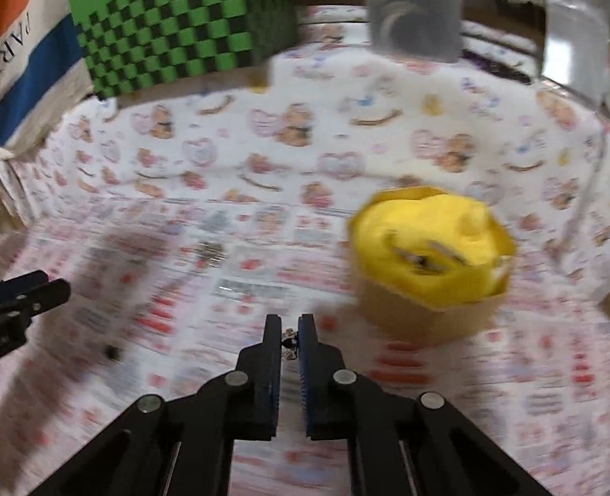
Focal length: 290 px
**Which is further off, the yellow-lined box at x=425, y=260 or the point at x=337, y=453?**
yellow-lined box at x=425, y=260

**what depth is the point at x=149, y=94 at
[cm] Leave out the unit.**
20.9

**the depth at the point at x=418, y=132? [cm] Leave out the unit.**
19.6

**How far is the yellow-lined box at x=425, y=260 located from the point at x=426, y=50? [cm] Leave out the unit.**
15.9

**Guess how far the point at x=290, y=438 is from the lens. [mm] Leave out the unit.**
127

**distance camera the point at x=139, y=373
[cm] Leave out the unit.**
15.6

